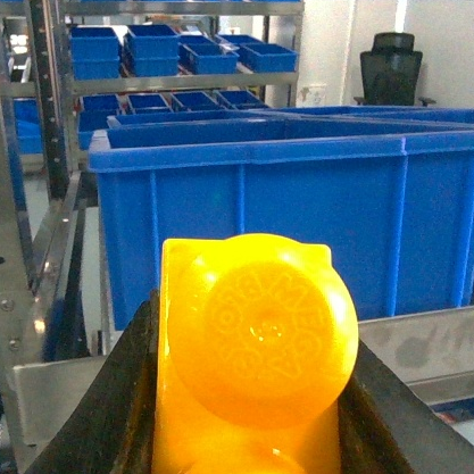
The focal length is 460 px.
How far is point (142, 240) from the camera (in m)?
0.347
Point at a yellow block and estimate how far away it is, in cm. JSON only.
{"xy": [259, 335], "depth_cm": 6.5}
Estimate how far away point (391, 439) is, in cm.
6.0
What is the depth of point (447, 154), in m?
0.374
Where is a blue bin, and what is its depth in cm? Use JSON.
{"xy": [360, 188], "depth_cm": 36.7}
